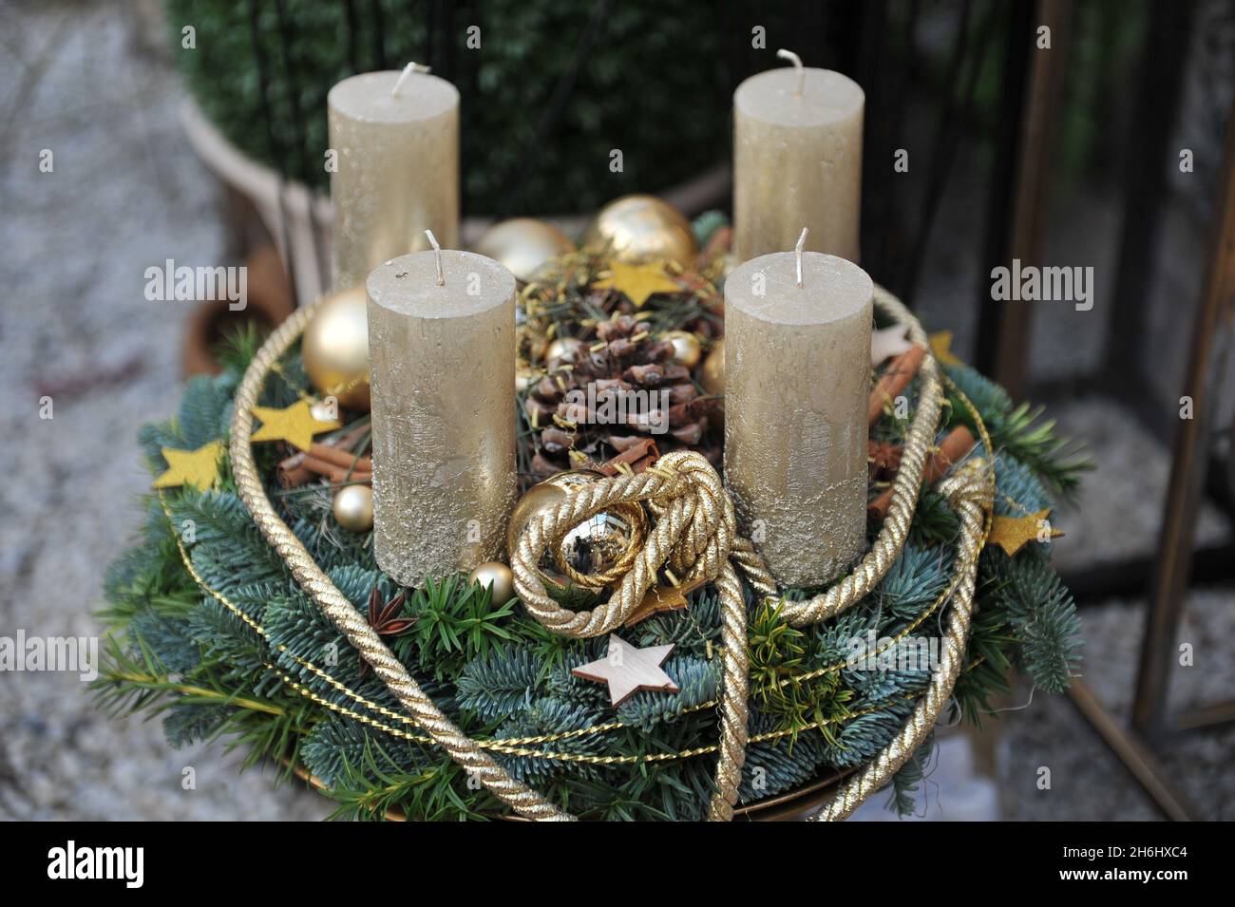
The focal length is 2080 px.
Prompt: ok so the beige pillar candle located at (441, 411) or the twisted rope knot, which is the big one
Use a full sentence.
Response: Taking the beige pillar candle located at (441, 411) and the twisted rope knot at their real sizes, the bigger is the beige pillar candle.

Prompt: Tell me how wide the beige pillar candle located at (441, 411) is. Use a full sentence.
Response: The beige pillar candle located at (441, 411) is roughly 2.4 inches across.

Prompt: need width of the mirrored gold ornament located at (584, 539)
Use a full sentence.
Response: Edge to edge, the mirrored gold ornament located at (584, 539) spans 2.3 inches.

